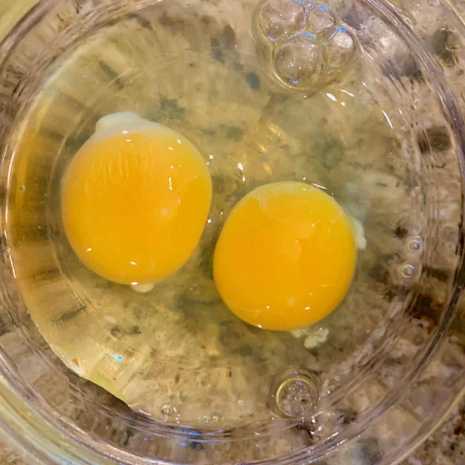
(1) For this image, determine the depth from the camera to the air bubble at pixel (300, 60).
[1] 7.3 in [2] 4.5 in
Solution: [1] 7.3 in
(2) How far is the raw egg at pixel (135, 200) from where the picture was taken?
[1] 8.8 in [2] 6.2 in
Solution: [2] 6.2 in
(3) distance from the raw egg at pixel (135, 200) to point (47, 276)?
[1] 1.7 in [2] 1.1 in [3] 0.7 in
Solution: [1] 1.7 in
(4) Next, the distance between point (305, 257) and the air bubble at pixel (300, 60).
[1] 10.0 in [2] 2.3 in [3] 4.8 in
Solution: [2] 2.3 in
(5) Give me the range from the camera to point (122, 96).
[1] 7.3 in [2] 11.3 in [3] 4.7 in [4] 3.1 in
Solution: [1] 7.3 in
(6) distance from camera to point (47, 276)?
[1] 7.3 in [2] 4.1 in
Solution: [1] 7.3 in
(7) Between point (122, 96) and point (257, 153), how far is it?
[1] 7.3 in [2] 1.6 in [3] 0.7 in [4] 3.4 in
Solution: [2] 1.6 in
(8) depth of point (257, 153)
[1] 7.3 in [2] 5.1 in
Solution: [1] 7.3 in
